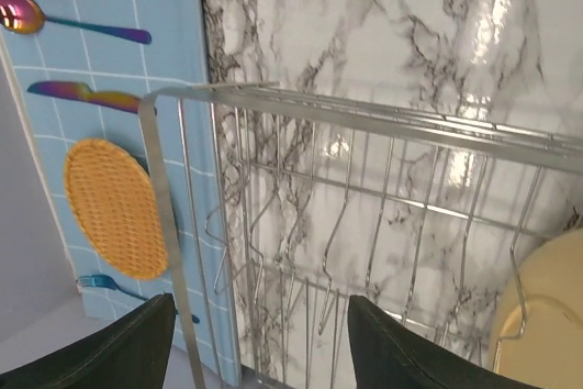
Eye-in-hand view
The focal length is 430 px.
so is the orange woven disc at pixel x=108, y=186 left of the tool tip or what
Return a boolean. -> true
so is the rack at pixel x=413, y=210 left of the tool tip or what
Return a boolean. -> false
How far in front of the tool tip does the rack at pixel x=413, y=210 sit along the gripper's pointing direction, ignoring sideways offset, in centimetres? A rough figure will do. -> 15cm
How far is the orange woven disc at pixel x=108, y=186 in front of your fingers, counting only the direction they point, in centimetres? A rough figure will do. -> 30cm
